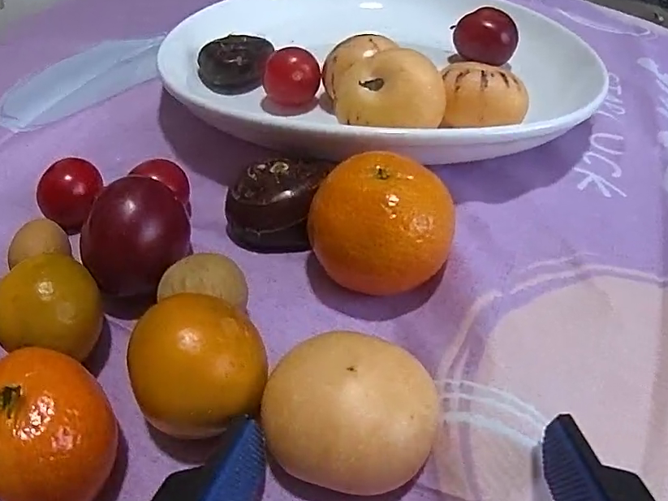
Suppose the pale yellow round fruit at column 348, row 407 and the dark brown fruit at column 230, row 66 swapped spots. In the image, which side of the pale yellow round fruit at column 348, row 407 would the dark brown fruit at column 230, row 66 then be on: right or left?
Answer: right
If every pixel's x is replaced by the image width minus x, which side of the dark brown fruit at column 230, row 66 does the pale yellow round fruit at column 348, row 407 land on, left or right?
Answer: left
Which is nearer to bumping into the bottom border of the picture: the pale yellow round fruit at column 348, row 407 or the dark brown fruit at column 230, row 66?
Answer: the pale yellow round fruit
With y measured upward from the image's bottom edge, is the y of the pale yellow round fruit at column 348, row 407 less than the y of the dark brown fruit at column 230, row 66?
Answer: yes
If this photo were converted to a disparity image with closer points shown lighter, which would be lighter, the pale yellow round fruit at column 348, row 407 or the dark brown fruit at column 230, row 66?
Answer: the pale yellow round fruit
